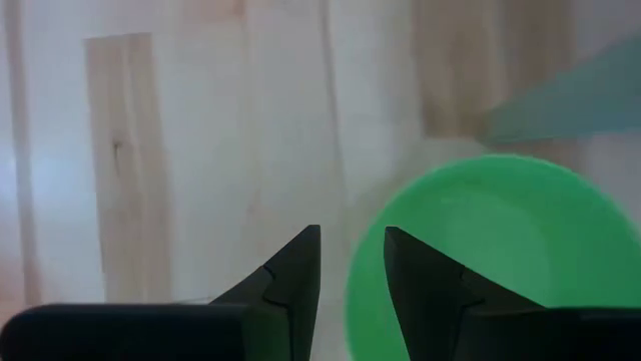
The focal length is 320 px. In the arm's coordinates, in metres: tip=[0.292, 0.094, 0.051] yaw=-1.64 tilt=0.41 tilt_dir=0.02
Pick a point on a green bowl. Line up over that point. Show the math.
Green bowl: at (504, 211)
Going straight down, the gripper lands at: (346, 223)
Gap right in the image ≈ 0.073 m
Gap up in the image ≈ 0.007 m
Image right, in the arm's axes = (cos(yaw), sin(yaw)) = (cos(-1.64), sin(-1.64)) = (-0.069, -0.998)
Image up, in the arm's axes = (-sin(yaw), cos(yaw)) = (0.998, -0.069)
Move = gap right * image right + gap up * image up = 0.073 * (-0.069, -0.998) + 0.007 * (0.998, -0.069) = (0.002, -0.073) m
Goal = tip + move = (0.292, 0.094) + (0.002, -0.073) = (0.294, 0.021) m
Distance to move = sqrt(0.002^2 + (-0.073)^2) = 0.073 m
Already lined up (within 0.02 m)? 0.073 >= 0.02, so no
